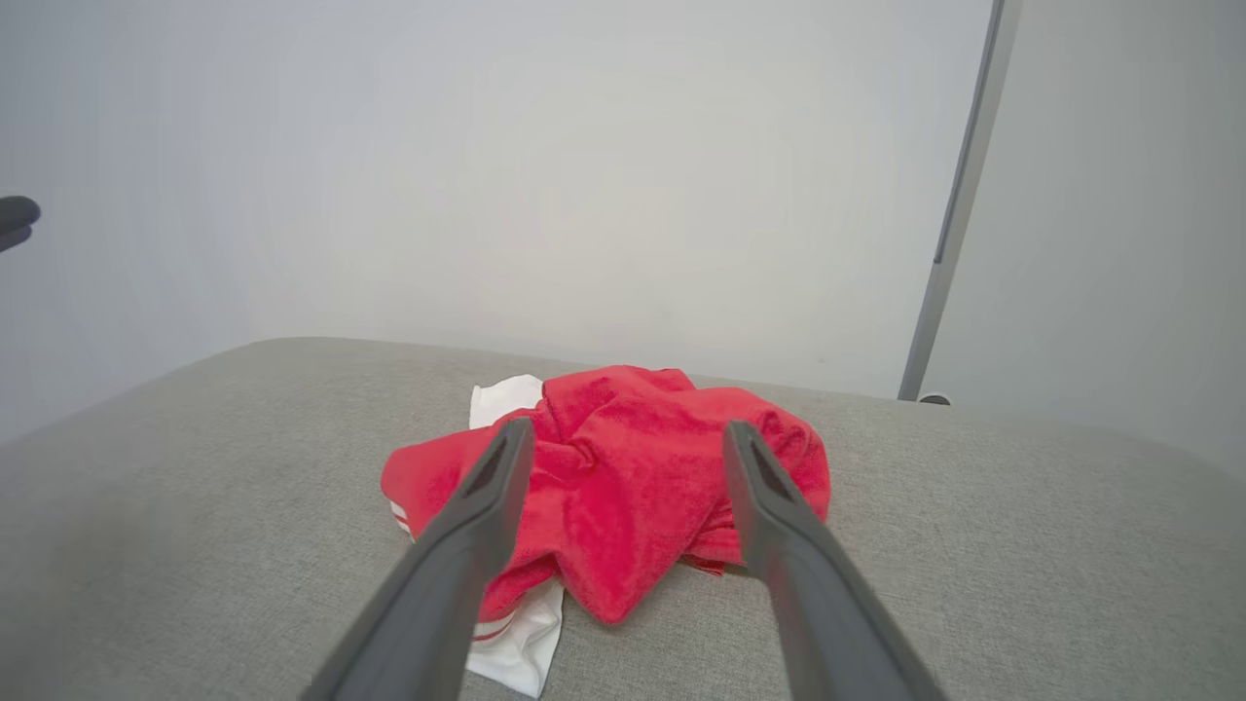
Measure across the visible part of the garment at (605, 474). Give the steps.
True size ≈ 12.3 cm
Edge pixels: (561, 378), (655, 581)
Size in pixels = √((655 − 561)² + (581 − 378)²) = 224 px
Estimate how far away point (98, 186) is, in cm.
81.7
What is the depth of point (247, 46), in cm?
67.1
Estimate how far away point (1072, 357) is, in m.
0.581
